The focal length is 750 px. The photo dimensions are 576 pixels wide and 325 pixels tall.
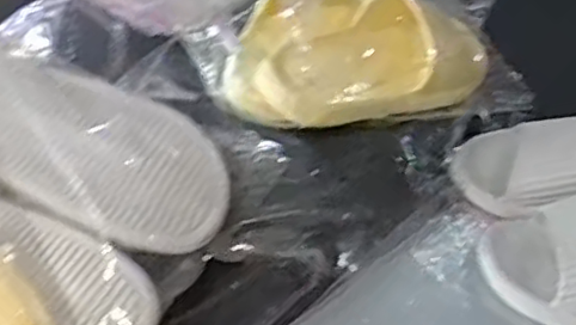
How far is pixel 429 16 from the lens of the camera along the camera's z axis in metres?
0.659

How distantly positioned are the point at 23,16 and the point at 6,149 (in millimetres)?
253

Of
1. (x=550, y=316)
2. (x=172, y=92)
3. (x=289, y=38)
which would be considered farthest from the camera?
(x=172, y=92)

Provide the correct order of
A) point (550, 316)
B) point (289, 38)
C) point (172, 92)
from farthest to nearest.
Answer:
point (172, 92), point (289, 38), point (550, 316)

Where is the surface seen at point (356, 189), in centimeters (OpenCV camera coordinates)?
(5.7, 2.2, 60.7)

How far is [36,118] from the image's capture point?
580 millimetres

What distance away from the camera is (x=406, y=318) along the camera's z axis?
0.554m

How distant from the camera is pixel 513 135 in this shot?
2.232 ft

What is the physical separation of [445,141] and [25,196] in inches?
12.97

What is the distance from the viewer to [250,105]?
0.615 m

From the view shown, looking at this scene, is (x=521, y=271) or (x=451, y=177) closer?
(x=521, y=271)

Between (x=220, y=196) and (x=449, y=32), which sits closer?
(x=220, y=196)

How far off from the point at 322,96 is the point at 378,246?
12.7cm

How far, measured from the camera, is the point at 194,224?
1.841ft

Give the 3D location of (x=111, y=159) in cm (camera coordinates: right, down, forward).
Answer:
(-12.7, -0.2, 57.4)

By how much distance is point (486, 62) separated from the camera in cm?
70.7

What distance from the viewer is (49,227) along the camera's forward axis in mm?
566

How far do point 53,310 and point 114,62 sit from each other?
31.7 centimetres

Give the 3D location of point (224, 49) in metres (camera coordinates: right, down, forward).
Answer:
(-0.050, -0.092, 0.632)

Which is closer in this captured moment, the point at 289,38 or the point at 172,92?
the point at 289,38

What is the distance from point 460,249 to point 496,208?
0.207ft

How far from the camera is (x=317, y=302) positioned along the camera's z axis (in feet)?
1.857

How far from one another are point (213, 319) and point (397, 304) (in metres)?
0.144
